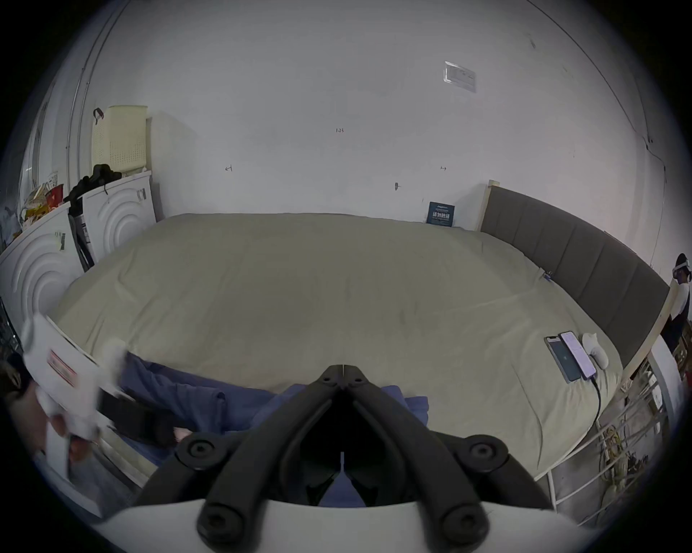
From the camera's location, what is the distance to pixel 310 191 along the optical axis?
1063 mm

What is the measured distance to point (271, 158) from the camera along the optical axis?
95.8 centimetres

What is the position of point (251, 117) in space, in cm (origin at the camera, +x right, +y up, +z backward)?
(-52.1, 88.0, -82.1)

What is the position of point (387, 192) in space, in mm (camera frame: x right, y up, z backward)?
(236, 478, -1076)

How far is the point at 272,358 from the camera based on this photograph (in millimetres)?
292

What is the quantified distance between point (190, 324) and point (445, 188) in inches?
51.64

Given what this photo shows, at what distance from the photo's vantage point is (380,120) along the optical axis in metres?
0.867

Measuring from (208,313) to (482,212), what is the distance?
4.672ft

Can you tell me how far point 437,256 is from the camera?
2.164ft

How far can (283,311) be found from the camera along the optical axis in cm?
38.3

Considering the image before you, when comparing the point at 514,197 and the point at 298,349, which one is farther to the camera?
the point at 514,197

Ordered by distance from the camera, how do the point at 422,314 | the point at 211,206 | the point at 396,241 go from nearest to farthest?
the point at 422,314 → the point at 396,241 → the point at 211,206

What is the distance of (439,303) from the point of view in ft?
1.452

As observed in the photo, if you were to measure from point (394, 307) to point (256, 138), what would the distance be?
112.1 cm

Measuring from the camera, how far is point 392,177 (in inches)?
40.69

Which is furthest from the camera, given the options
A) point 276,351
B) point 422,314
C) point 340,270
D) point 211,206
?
point 211,206

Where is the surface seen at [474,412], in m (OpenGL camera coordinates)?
(0.194, -0.205, -0.225)

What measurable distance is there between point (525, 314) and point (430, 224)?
2.579ft

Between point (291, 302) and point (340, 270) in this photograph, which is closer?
point (291, 302)

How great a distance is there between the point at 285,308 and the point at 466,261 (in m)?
0.612

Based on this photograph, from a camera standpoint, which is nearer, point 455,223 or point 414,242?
point 414,242

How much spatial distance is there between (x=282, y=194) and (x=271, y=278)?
0.776m

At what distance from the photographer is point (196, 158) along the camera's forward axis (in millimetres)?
904
